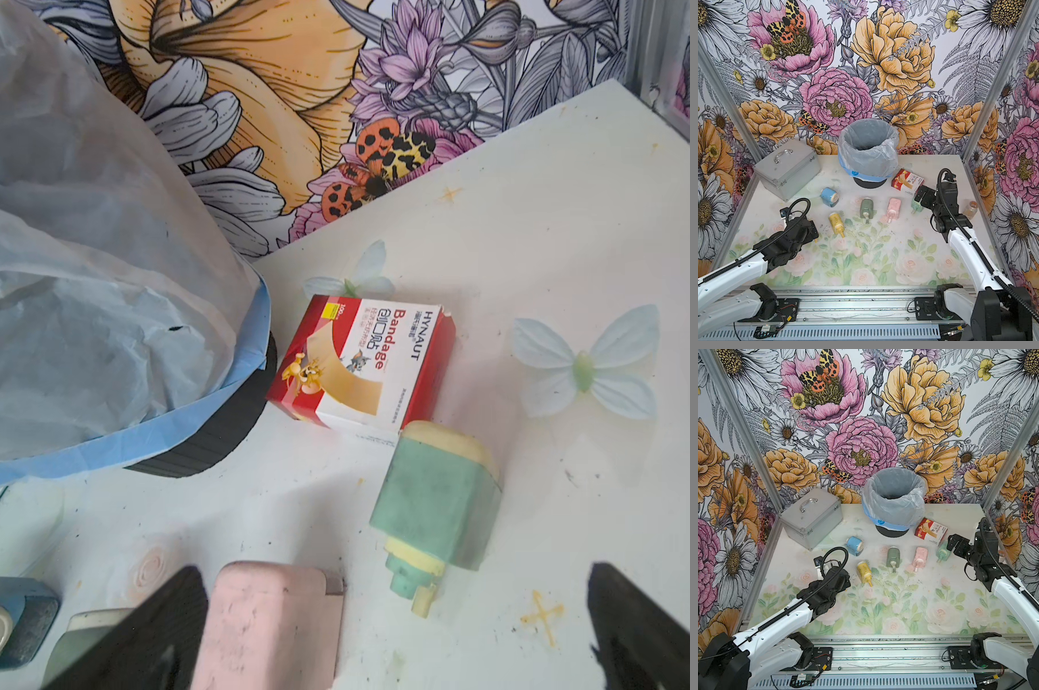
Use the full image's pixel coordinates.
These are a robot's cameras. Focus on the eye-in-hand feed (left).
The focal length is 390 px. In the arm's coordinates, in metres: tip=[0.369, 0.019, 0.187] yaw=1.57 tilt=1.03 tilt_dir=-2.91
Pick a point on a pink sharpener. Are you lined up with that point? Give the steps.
Pink sharpener: at (269, 627)
Going straight down, the gripper lands at: (501, 594)
Error right in the picture ≈ -0.112 m
Error up in the picture ≈ -0.015 m
Picture right, in the arm's axes = (cos(yaw), sin(yaw)) = (cos(1.57), sin(1.57)) = (0.001, 1.000)
Picture up, in the arm's axes = (-sin(yaw), cos(yaw)) = (-1.000, 0.001)
Move = error right × picture right + error up × picture up = -0.112 × (0.001, 1.000) + (-0.015) × (-1.000, 0.001) = (0.015, -0.112) m
Target = tip + move = (0.369, 0.019) + (0.015, -0.112) = (0.384, -0.093) m
Distance to move = √(0.015² + (-0.112)²) = 0.113 m
Lined up (within 0.02 m)? 0.113 ≥ 0.02, so no
